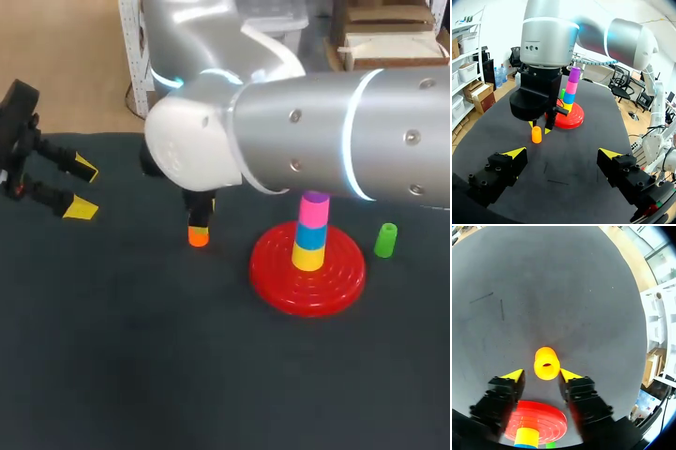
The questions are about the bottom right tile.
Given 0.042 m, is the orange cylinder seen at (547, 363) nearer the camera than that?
no
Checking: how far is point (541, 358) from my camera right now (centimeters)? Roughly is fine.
It's 10 cm away.
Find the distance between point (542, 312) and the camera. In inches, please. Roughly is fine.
The camera is 6 in from point (542, 312).
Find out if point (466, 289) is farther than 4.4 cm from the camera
yes
